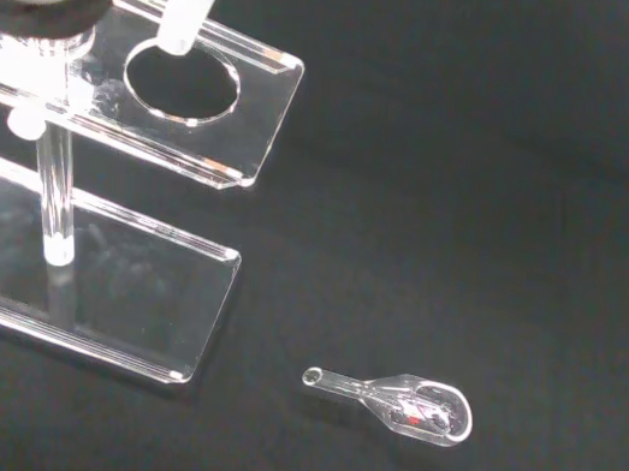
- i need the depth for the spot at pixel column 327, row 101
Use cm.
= 58.0
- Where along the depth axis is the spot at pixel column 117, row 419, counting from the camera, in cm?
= 40.8
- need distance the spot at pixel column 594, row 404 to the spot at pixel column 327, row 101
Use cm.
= 29.7
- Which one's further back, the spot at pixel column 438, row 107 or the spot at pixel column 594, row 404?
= spot at pixel column 438, row 107
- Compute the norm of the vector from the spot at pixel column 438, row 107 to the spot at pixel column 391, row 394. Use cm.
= 26.8
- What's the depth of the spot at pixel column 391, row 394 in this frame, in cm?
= 44.5
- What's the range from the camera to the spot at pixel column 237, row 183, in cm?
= 28.8
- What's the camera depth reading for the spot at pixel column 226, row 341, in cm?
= 44.9
